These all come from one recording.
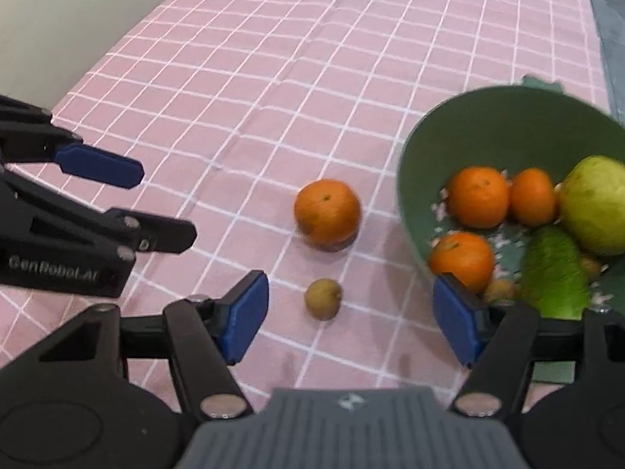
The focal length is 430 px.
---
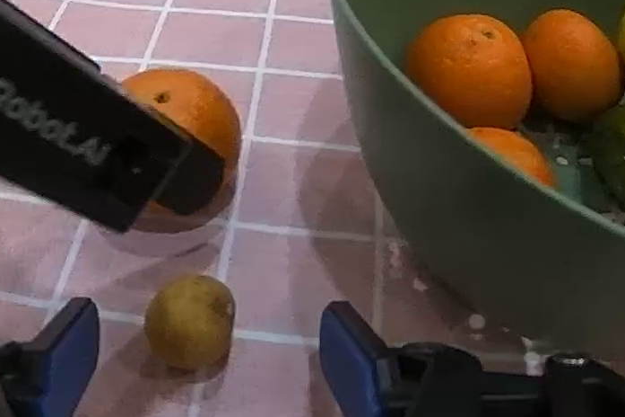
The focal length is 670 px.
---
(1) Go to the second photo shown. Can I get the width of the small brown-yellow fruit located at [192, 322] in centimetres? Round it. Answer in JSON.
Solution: {"value_cm": 2}
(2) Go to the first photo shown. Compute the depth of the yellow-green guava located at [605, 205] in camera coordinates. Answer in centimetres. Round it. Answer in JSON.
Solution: {"value_cm": 24}
